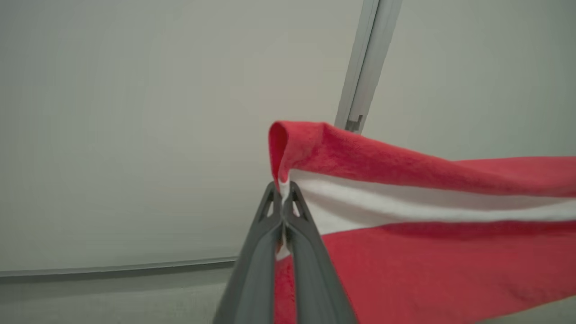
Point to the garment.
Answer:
[428,265]

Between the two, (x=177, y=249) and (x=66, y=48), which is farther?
(x=177, y=249)

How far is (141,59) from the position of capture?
34.6cm

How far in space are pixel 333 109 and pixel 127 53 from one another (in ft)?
1.27

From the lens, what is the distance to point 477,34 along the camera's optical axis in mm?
473

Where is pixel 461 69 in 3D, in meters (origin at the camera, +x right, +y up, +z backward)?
(0.407, 0.246, -0.509)

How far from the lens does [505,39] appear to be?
1.618 ft

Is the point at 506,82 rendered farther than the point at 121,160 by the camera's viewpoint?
Yes

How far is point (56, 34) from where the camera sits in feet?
0.98

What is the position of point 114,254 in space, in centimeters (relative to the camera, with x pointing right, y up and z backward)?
(-41.0, -19.3, -49.7)

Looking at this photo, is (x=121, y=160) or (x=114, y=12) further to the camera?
(x=121, y=160)

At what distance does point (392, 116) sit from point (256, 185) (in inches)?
14.27

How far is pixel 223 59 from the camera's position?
0.38 m

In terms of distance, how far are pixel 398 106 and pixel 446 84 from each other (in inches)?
5.29

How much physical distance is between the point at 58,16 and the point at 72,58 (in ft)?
0.19

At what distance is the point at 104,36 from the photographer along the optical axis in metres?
0.32

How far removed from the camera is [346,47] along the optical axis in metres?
0.43

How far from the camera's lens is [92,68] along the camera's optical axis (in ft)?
1.09
